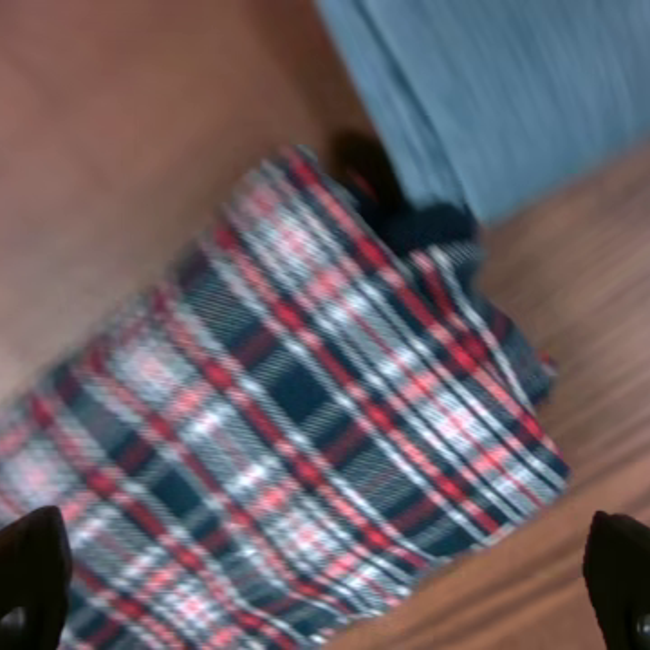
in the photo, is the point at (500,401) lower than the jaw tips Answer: No.
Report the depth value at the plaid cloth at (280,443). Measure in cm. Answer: 22 cm.
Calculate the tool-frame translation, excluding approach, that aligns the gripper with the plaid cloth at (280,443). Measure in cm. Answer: 2 cm to the left and 6 cm down.
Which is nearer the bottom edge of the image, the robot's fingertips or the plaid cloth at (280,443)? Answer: The robot's fingertips.
